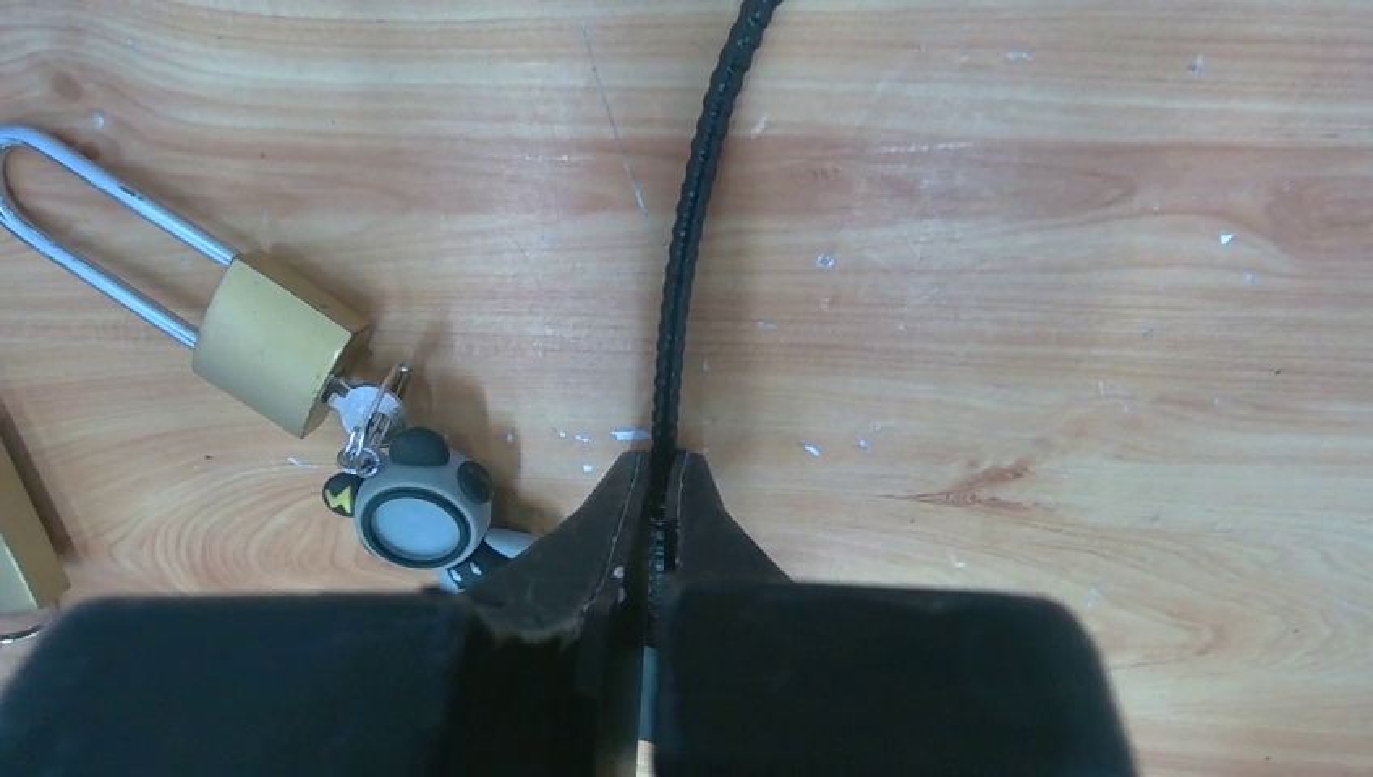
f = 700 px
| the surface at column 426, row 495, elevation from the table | 19 millimetres. |
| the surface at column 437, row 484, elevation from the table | 19 millimetres. |
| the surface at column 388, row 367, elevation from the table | 0 millimetres. |
